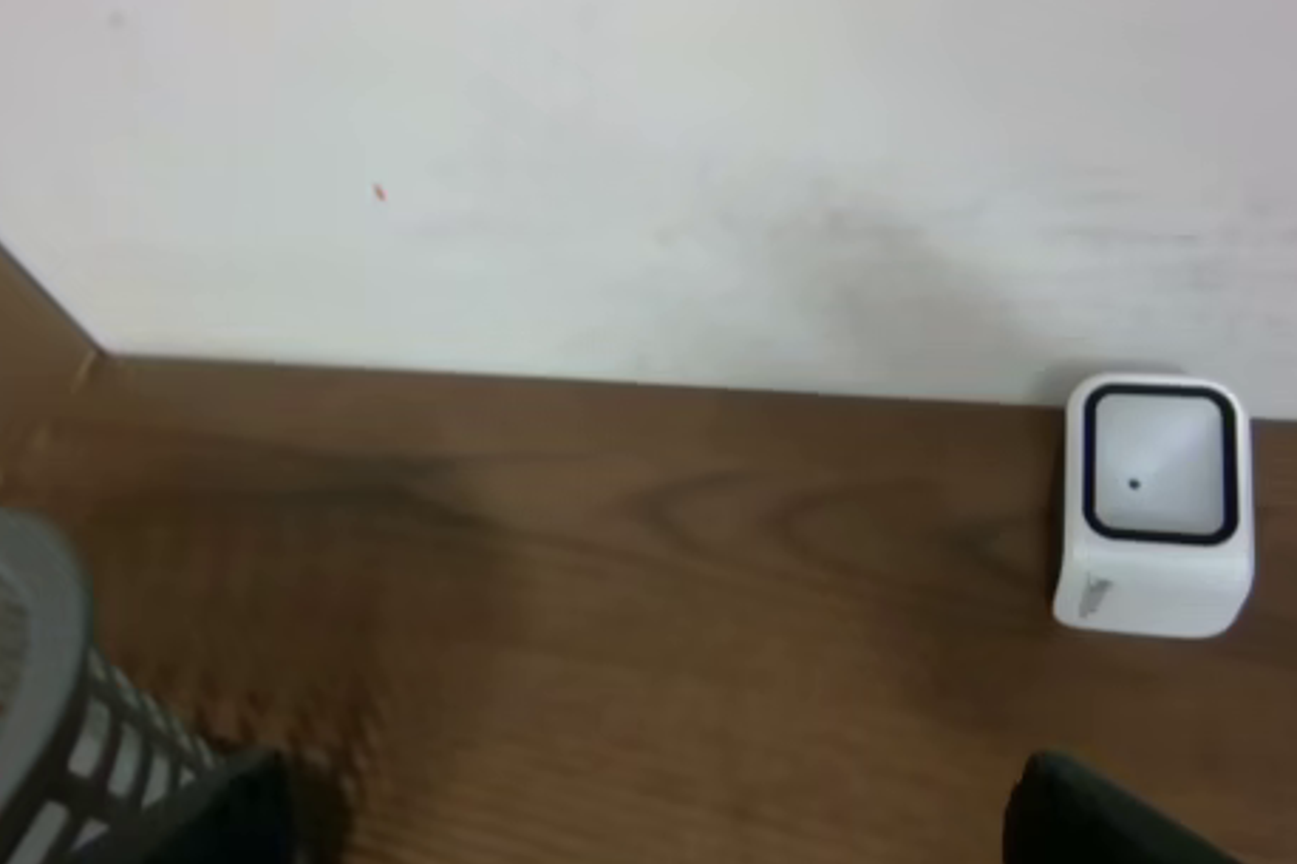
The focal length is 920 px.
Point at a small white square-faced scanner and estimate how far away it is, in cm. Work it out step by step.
Position in the image: (1156, 556)
Opposite edges: (1150, 632), (1169, 375)
Span in pixels = √((1169 − 1150)² + (632 − 375)²) = 258 px
Actual span ≈ 13.8 cm
Distance from the camera = focal length × actual span ÷ span in pixels = 920 × 13.8 ÷ 258 = 49.2 cm
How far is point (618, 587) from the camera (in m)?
0.580
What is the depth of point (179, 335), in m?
0.748
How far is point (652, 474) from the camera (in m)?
0.624
